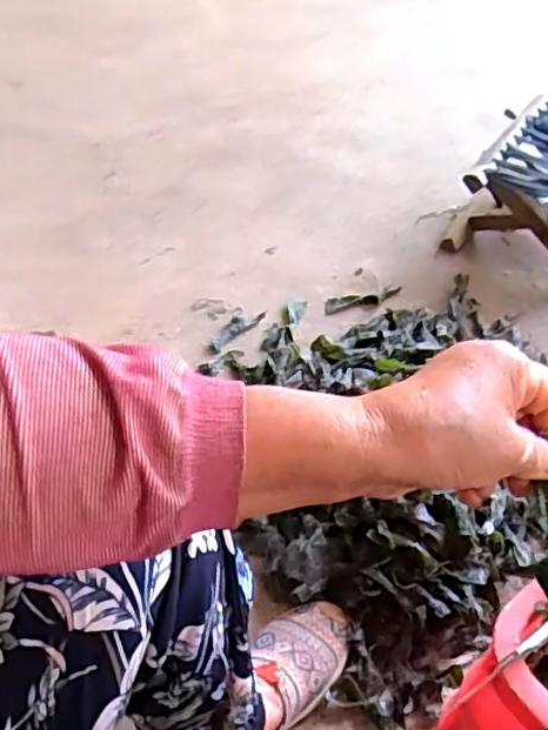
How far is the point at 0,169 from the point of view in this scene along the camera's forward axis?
4.109 ft

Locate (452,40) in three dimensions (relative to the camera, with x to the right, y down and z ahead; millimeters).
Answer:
(361, -638, 1447)

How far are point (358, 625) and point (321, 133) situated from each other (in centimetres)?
92.2

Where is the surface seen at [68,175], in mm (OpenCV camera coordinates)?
(-341, -306, 1213)

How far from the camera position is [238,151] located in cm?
123.8

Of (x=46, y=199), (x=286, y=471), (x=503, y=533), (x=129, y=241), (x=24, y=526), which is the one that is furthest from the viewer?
(x=46, y=199)

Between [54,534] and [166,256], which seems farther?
[166,256]

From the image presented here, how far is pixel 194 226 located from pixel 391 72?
1.874 ft

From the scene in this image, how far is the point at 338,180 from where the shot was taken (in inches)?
46.66

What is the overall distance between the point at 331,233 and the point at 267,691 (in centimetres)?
74.4

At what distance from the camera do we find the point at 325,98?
1.338 m

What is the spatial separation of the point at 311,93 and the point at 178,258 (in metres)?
0.499

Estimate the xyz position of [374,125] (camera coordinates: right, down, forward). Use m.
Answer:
(0.187, -0.428, 1.303)

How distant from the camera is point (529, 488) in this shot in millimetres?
309

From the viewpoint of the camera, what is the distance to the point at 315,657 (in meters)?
0.582

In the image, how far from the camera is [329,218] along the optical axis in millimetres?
1131

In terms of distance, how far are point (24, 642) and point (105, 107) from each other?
1186mm

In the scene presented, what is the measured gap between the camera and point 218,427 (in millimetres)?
251

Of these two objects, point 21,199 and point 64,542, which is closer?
point 64,542

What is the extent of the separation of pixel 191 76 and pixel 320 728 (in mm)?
1201

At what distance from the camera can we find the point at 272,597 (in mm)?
675

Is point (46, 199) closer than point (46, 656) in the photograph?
No

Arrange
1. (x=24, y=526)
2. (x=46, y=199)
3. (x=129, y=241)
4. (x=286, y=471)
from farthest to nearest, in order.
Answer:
(x=46, y=199), (x=129, y=241), (x=286, y=471), (x=24, y=526)
